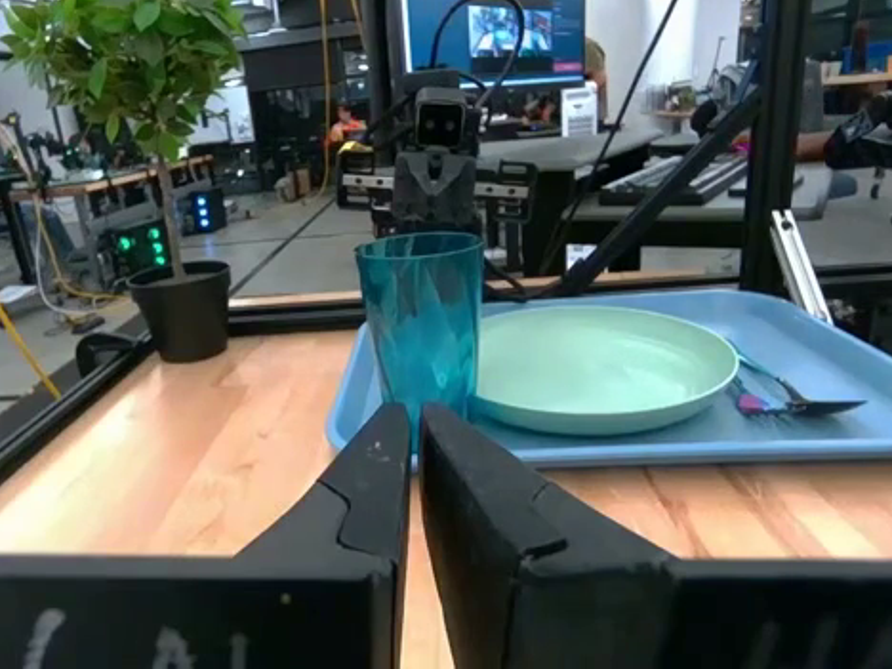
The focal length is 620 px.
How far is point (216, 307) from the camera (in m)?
0.721
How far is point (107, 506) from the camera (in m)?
0.453
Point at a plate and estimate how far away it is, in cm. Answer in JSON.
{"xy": [589, 370], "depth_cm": 56.6}
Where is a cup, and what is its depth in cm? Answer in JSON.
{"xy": [420, 267], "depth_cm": 39.6}
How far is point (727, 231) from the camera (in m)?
0.892
